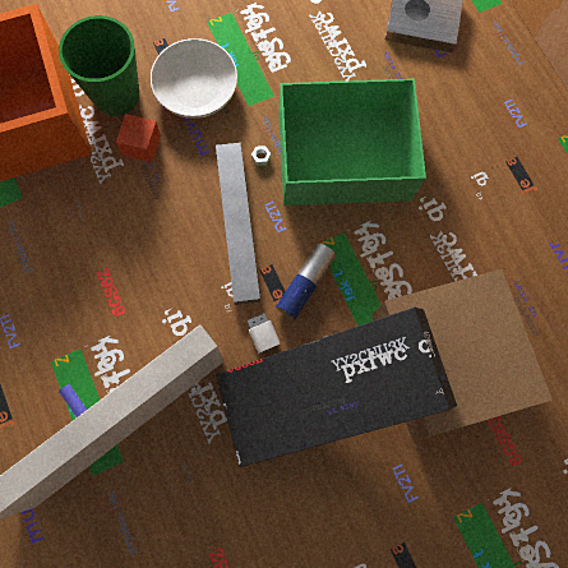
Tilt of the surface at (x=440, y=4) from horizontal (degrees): 0
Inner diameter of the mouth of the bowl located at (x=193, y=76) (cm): 8.1
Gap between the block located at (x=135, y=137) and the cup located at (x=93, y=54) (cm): 1.3
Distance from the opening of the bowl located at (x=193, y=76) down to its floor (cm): 2.0
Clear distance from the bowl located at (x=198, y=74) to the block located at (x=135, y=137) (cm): 1.8
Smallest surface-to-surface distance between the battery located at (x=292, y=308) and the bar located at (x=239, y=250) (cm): 1.5
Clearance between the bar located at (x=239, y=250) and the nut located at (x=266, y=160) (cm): 0.9
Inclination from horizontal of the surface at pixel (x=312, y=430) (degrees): 26
